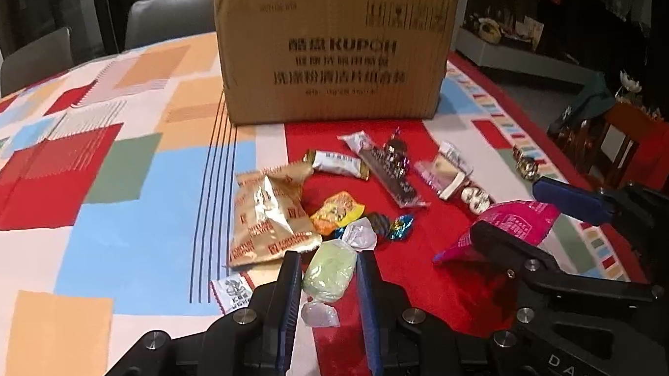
What is the position of the pale green candy expressed in the camera frame? Axes: x right, y down, z forward. Answer in millimeters.
Answer:
[0, 36, 113]
